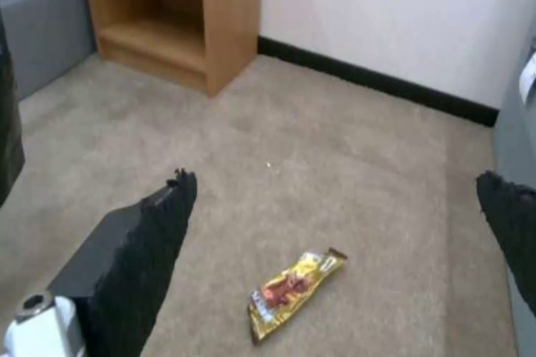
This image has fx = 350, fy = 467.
### What size is the gold-brown snack wrapper near 292,291 along its longest edge?
[A] 15.8 inches
[B] 7.6 inches
[C] 3.6 inches
[D] 32.8 inches
[B]

### Ignore everything else; how wide is the gold-brown snack wrapper near 292,291?
[A] 24.7 inches
[B] 2.6 inches
[C] 5.5 inches
[D] 11.6 inches
[B]

### Estimate the camera's range to the gold-brown snack wrapper near 292,291.
[A] 81.5 inches
[B] 54.0 inches
[C] 23.7 inches
[D] 35.7 inches
[C]

